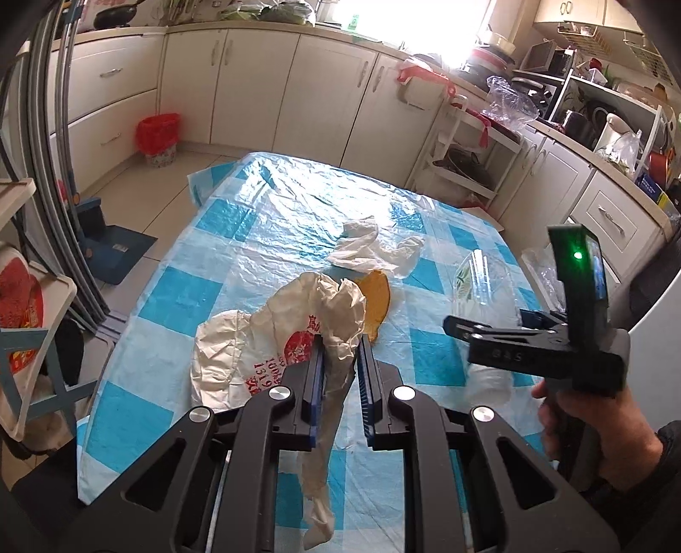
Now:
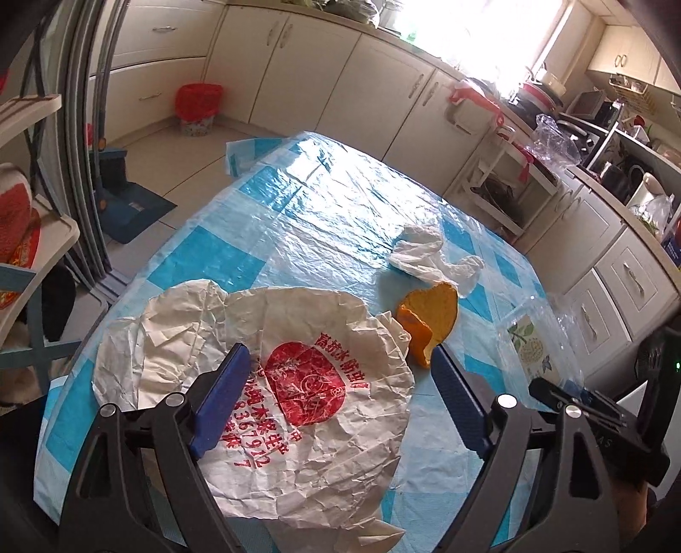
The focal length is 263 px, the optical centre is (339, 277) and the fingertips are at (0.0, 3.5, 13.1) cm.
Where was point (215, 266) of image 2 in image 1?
[185, 295]
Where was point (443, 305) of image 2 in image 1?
[375, 289]
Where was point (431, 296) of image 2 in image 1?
[366, 284]
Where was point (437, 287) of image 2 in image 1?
[370, 275]
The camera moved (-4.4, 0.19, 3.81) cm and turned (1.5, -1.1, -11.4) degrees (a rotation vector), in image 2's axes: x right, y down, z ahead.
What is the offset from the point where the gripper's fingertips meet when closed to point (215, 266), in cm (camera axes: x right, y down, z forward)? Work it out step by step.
Same point in image 1: (185, 295)
Lens distortion: too large to triangulate
Depth by eye ~ 14.7 cm
Right of the camera ~ -7.5 cm
Down from the camera ~ -0.6 cm
From the fingertips = (right, down, depth) - fingertips = (-7.5, -0.6, 14.7) - (0.0, 3.5, 13.1) = (-7.5, -4.1, 1.6) cm
Between the fingers? no
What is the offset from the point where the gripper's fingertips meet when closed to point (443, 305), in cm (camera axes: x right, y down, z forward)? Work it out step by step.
Same point in image 1: (375, 289)
Lens distortion: too large to triangulate
Depth by eye ~ 18.2 cm
Right of the camera ~ 7.6 cm
Down from the camera ~ 2.1 cm
From the fingertips = (right, down, depth) - fingertips = (7.6, 2.1, 18.2) - (0.0, 3.5, 13.1) = (7.6, -1.4, 5.1) cm
Between the fingers? no
